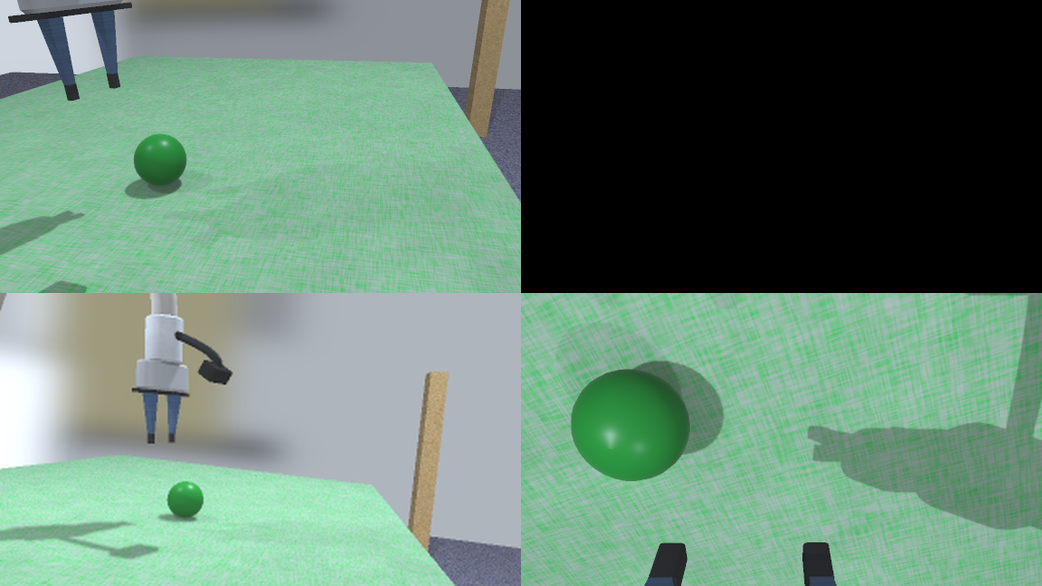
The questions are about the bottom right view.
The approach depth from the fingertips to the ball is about 78 mm.
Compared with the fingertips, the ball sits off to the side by 64 mm to the left.
